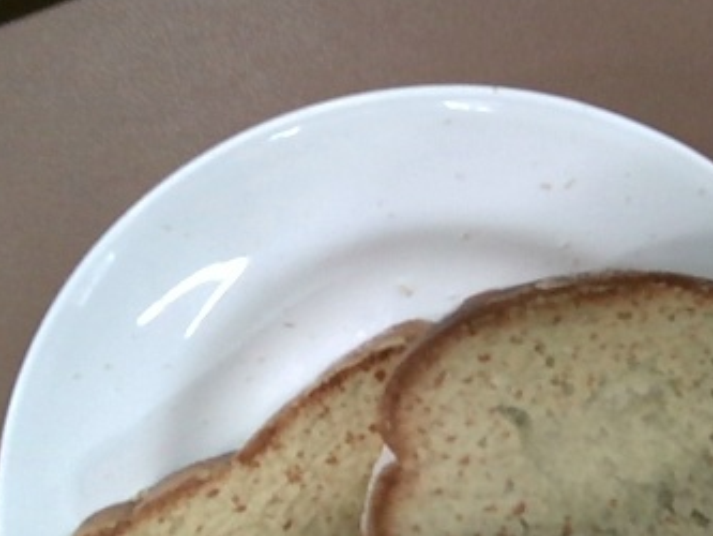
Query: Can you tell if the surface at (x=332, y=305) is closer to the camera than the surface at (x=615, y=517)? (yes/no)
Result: No
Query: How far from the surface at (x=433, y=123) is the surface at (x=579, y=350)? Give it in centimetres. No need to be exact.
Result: 6
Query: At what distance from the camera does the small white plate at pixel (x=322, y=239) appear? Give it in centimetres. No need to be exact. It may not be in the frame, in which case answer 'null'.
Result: 21
